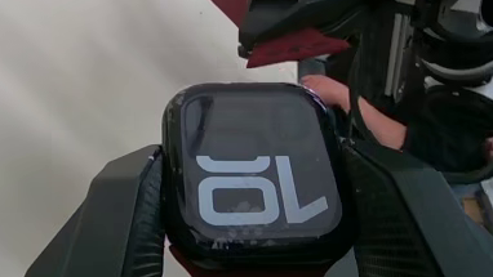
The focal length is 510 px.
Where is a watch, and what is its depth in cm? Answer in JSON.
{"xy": [258, 213], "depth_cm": 8.7}
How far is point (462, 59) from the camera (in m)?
0.29
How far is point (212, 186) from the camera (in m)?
0.09
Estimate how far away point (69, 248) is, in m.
0.07
